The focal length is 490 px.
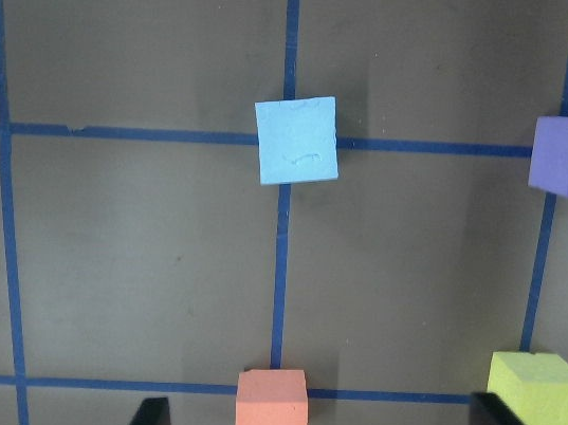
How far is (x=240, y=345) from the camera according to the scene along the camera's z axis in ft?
1.509

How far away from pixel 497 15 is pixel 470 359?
12.09 inches

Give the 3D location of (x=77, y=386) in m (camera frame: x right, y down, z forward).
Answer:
(-0.198, 0.167, 0.466)

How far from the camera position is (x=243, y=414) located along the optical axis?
0.407 m

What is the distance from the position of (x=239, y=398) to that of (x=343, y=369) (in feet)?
0.353

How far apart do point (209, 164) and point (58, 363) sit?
24.0cm

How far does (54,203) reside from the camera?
43.4 centimetres

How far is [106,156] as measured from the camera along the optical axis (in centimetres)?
42.7

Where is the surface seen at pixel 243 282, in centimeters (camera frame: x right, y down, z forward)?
(-3.7, 6.5, 44.9)

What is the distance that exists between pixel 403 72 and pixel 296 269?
0.193 metres

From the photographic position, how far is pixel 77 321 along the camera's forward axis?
454 millimetres

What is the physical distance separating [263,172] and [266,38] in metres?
0.120

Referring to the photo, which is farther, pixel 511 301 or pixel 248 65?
pixel 511 301

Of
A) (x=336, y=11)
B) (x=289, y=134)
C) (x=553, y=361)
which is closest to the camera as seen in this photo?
(x=289, y=134)

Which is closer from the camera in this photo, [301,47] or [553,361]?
[301,47]

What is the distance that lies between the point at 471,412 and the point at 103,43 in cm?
39.1

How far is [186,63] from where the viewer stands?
1.357 ft

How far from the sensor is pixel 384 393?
0.470m

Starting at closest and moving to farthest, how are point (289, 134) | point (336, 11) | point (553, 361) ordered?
point (289, 134) < point (336, 11) < point (553, 361)

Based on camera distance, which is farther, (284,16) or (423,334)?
(423,334)

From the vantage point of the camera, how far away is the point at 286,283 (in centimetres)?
44.9

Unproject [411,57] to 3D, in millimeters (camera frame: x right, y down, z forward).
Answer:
(106, -129, 414)

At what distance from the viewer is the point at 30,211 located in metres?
0.435
